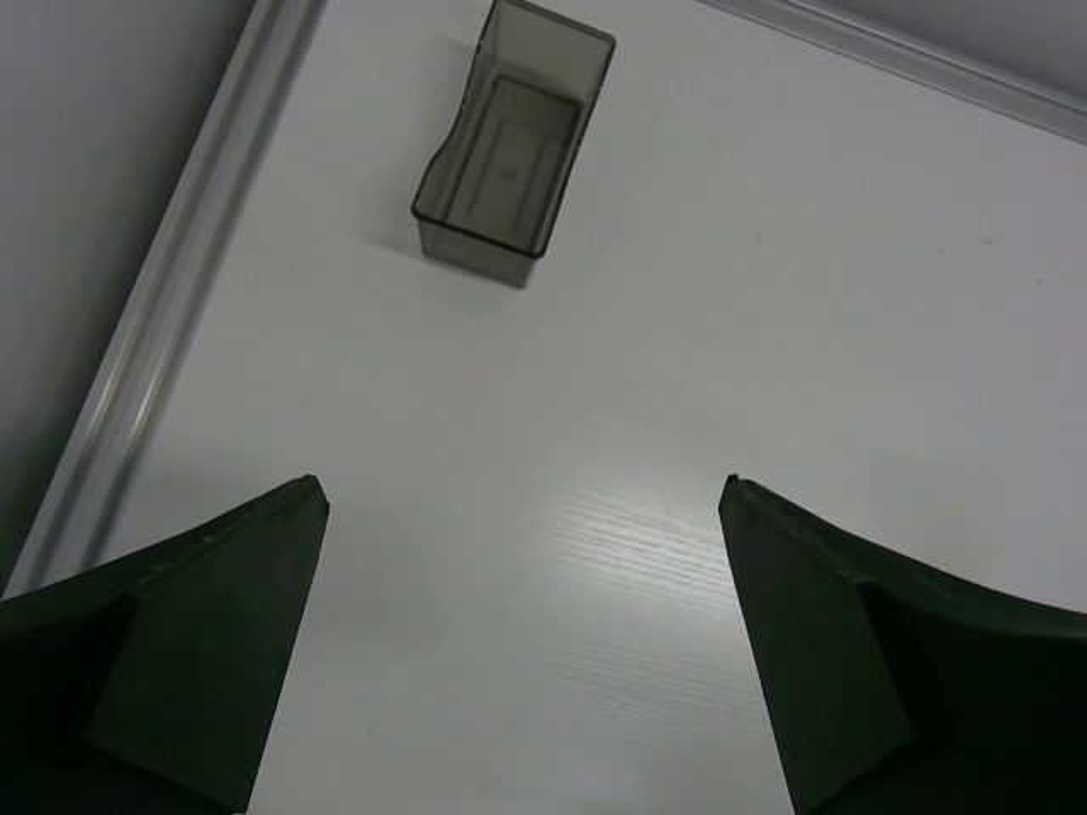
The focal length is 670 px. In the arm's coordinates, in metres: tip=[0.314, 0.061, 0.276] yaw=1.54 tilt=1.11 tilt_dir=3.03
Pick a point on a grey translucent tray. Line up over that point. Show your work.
Grey translucent tray: at (484, 207)
Spot straight below the gripper: (468, 540)
Gap right in the picture ≈ 0.005 m
Gap up in the picture ≈ 0.217 m
Picture right, in the arm's axes = (cos(yaw), sin(yaw)) = (cos(1.54), sin(1.54)) = (0.031, 1.000)
Picture up, in the arm's axes = (-sin(yaw), cos(yaw)) = (-1.000, 0.031)
Move = gap right × picture right + gap up × picture up = 0.005 × (0.031, 1.000) + 0.217 × (-1.000, 0.031) = (-0.217, 0.012) m
Target = tip + move = (0.314, 0.061) + (-0.217, 0.012) = (0.097, 0.073) m
Length of the move = √((-0.217)² + 0.012²) = 0.217 m
Lined up before moving (within 0.02 m)? 0.217 ≥ 0.02, so no
